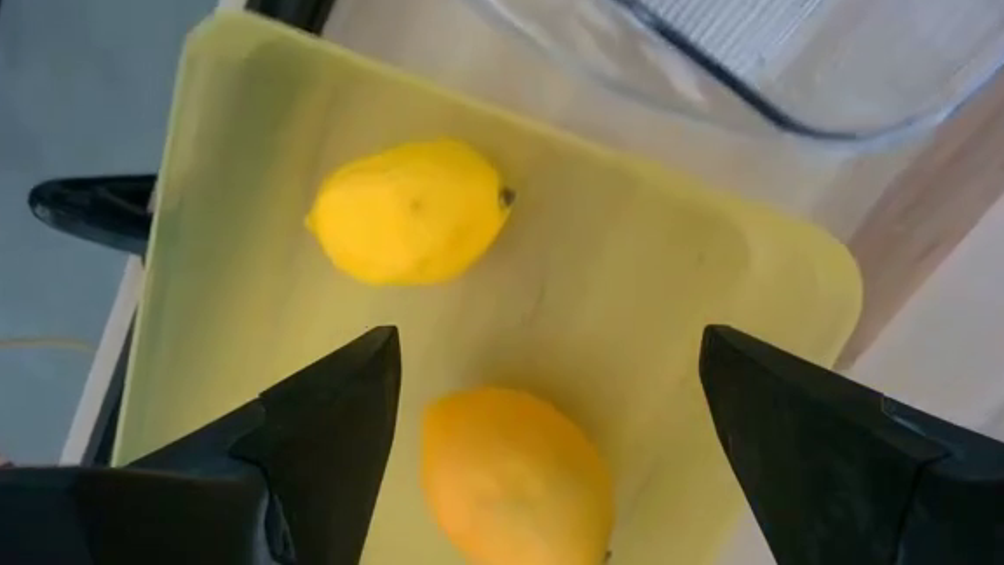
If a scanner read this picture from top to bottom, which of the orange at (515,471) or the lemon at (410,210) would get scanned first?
the lemon
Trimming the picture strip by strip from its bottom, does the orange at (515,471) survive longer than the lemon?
no
